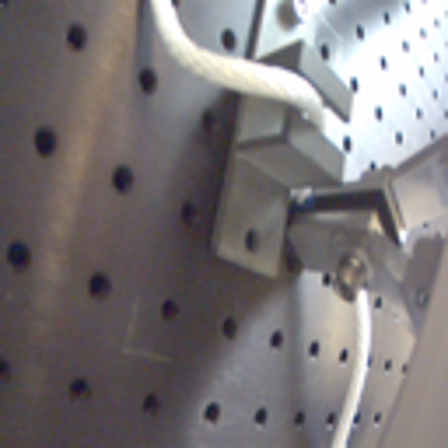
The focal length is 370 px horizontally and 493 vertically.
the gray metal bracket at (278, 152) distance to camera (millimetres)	115
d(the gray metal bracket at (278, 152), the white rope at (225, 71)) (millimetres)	29
